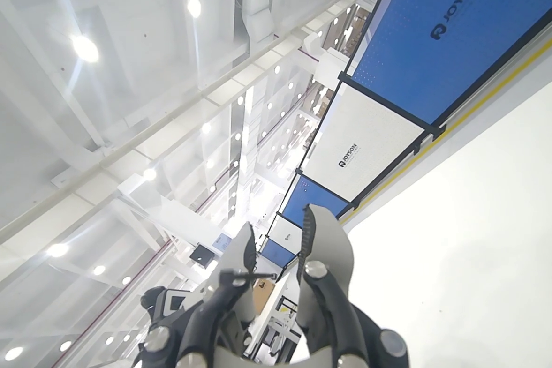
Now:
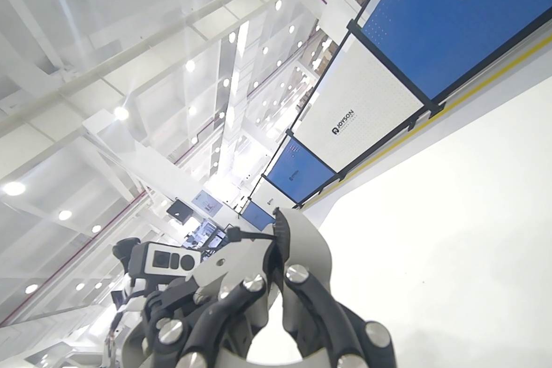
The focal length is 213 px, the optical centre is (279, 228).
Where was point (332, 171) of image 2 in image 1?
[345, 201]
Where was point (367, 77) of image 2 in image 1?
[365, 114]
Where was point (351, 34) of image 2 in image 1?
[343, 83]
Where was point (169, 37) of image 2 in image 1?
[187, 109]
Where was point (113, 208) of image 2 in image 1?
[141, 259]
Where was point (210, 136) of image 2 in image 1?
[227, 183]
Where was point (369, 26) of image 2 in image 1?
[358, 73]
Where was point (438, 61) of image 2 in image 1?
[430, 90]
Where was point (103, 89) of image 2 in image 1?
[135, 157]
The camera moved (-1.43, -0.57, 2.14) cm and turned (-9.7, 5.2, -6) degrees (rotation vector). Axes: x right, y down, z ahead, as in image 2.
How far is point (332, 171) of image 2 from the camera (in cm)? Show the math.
Match in image 1: (345, 201)
Lens distortion: small
With the camera's turn undone = (345, 201) rotated by (9.7, -5.2, 6) degrees = (331, 171)
Parallax in x = 331 - 332 = -1 px, too small to triangulate
Depth ≈ 306.0 cm
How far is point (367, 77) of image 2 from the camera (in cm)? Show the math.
Match in image 1: (365, 114)
Lens distortion: small
With the camera's turn undone = (365, 114) rotated by (9.7, -5.2, 6) degrees = (365, 78)
Parallax in x = 365 - 367 = -2 px, too small to triangulate
Depth ≈ 201.1 cm
